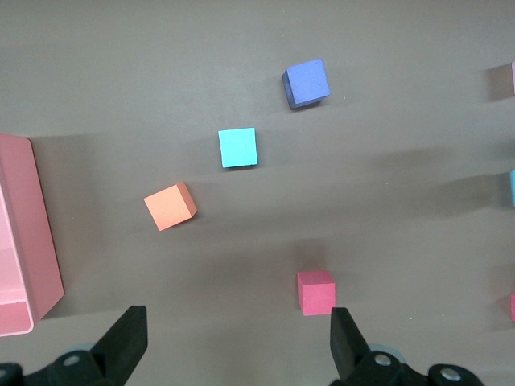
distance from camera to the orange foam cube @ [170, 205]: 51.1 centimeters
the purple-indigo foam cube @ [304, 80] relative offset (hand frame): right 8.0 centimeters, up 21.7 centimeters, forward 34.8 centimeters
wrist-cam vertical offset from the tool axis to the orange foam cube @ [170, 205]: up 1.7 centimeters
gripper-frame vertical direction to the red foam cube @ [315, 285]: down
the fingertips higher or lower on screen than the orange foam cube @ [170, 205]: lower
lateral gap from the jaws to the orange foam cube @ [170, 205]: left 13.6 centimeters
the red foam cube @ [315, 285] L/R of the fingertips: right
